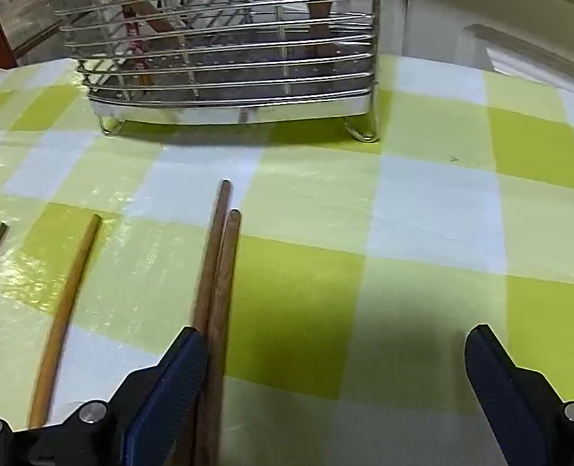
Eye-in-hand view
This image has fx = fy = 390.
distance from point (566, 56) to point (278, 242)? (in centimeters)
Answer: 29.3 cm
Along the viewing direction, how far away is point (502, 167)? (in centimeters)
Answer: 16.8 cm
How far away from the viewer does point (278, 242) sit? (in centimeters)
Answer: 15.6 cm
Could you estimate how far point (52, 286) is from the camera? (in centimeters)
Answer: 15.6 cm
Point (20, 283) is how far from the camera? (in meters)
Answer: 0.159 m
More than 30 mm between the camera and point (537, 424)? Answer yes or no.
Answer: yes
